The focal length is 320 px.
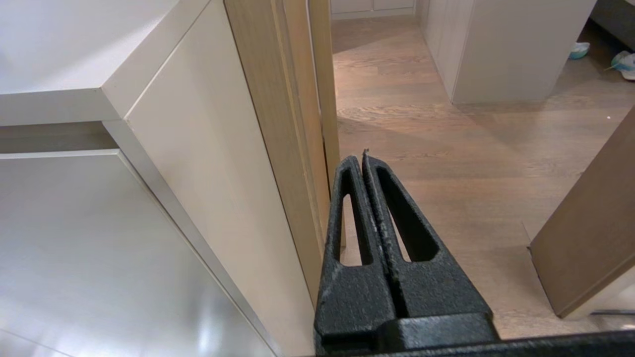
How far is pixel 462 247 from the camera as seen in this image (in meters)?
0.874

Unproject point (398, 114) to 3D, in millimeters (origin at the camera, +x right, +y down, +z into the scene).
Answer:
(319, -265, 1290)

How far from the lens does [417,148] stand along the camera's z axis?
3.788 feet

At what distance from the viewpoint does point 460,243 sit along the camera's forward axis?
0.884 meters

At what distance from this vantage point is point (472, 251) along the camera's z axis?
0.862m

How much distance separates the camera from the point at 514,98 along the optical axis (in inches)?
50.67

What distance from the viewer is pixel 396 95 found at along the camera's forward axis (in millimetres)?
1377

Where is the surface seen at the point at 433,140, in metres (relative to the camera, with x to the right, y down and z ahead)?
(0.424, -0.146, 1.176)

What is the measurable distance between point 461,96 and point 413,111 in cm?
20.5

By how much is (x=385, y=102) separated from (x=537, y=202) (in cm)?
67.7

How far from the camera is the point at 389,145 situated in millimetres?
1179

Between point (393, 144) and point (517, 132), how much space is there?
0.466 meters

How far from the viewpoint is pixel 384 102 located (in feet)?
4.435

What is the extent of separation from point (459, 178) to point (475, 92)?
45.0 centimetres

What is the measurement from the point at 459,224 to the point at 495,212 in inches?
4.79

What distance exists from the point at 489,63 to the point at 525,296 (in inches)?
32.65

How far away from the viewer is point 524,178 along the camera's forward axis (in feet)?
3.370

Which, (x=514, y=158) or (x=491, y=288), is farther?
(x=514, y=158)

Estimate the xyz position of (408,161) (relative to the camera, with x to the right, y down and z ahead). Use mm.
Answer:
(312, -63, 1113)
